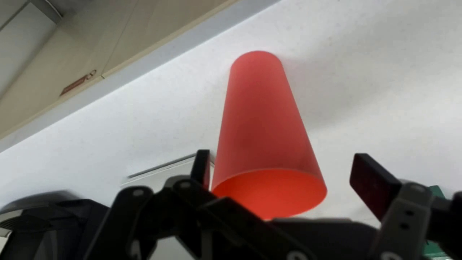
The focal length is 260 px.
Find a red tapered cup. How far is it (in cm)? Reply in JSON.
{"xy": [265, 158], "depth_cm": 17.1}
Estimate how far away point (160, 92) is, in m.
0.32
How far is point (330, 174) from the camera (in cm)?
47.6
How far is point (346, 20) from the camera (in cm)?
24.6
